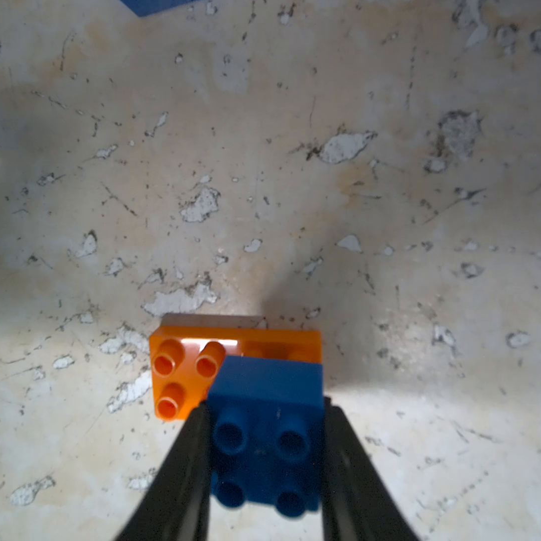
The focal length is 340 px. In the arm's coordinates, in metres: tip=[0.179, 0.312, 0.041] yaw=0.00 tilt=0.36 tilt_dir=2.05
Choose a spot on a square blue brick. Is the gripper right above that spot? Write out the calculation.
Square blue brick: pixel (268, 440)
Where the gripper would land: (256, 426)
Gap right in the image ~ 0.004 m
Gap up in the image ~ 0.006 m, after correcting for the viewing angle (in raw pixels, the point is below the landing spot)
Image right, in the arm's axes = (cos(yaw), sin(yaw)) = (cos(0.00), sin(0.00)) = (1.000, 0.000)
Image up, in the arm's axes = (-sin(yaw), cos(yaw)) = (0.000, 1.000)
Move = gap right * image right + gap up * image up = 0.004 * (1.000, 0.000) + 0.006 * (0.000, 1.000) = (0.004, 0.006) m
New position = tip + move = (0.179, 0.312) + (0.004, 0.006) = (0.183, 0.318) m
Length of the move = sqrt(0.004**2 + 0.006**2) = 0.007 m
Lined up (within 0.02 m)? 0.007 < 0.02, so yes
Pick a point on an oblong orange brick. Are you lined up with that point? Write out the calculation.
Oblong orange brick: pixel (177, 373)
Where the gripper would land: (256, 426)
Gap right in the image ~ -0.032 m
Gap up in the image ~ 0.002 m
Image right, in the arm's axes = (cos(yaw), sin(yaw)) = (cos(0.00), sin(0.00)) = (1.000, 0.000)
Image up, in the arm's axes = (-sin(yaw), cos(yaw)) = (0.000, 1.000)
Move = gap right * image right + gap up * image up = -0.032 * (1.000, 0.000) + 0.002 * (0.000, 1.000) = (-0.032, 0.002) m
New position = tip + move = (0.179, 0.312) + (-0.032, 0.002) = (0.147, 0.314) m
Length of the move = sqrt((-0.032)**2 + 0.002**2) = 0.032 m
Lined up (within 0.02 m)? 0.032 >= 0.02, so no
